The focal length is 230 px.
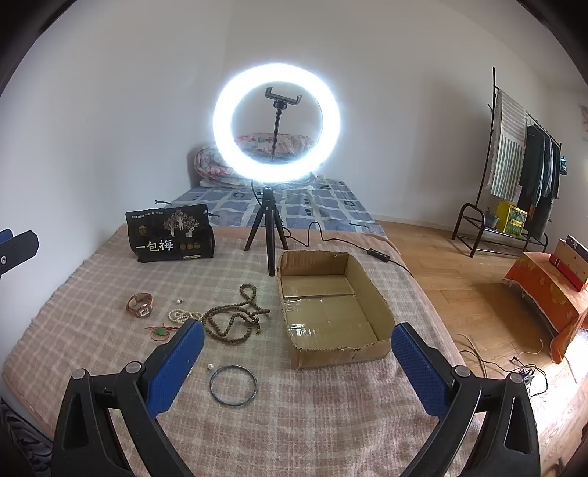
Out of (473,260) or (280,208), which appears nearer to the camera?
(280,208)

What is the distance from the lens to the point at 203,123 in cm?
122.6

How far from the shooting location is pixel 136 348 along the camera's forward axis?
0.969ft

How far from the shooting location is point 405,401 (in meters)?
0.253

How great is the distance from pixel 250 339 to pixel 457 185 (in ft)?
7.271

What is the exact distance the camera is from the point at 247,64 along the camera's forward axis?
122.6cm

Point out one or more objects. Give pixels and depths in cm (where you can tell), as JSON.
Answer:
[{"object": "open cardboard box", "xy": [331, 308], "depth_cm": 42.8}, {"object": "bangle", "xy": [232, 385]}]

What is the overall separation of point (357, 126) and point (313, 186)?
66.7cm

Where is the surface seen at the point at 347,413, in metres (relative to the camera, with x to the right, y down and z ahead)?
(0.071, 0.217, 0.249)

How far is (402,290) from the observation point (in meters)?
0.493

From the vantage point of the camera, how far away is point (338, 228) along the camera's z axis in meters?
0.822

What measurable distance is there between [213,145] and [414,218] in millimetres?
1760

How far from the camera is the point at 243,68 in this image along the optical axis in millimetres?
1244

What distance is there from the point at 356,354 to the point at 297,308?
0.159 meters

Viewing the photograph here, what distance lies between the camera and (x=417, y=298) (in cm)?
46.6

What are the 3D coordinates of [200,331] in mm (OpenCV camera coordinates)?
(-47, 37, 100)

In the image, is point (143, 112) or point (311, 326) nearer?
point (311, 326)

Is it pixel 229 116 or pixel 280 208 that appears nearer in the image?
pixel 229 116
